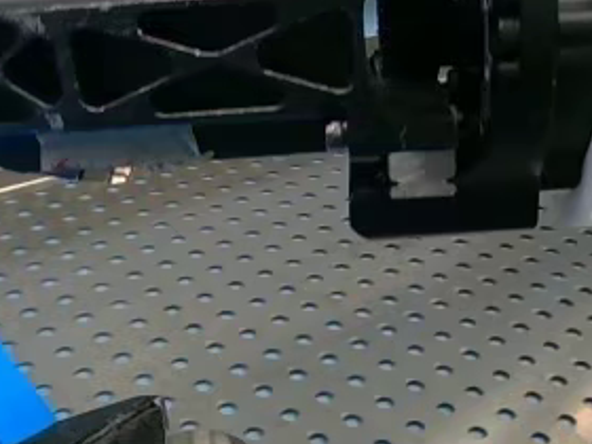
Of the two, point (248, 292) and point (60, 47), which one is farther back? -> point (248, 292)
Pick the farther one: point (392, 413) or point (60, 20). -> point (392, 413)
Point (383, 214) nearer to the lens than point (449, 259)? True or false? -> true
distance camera point (324, 91)
(Unit: centimeters) Round it. -> 10
how far is point (324, 91) from point (449, 259) in real life
(Unit: centimeters) Round it. -> 31
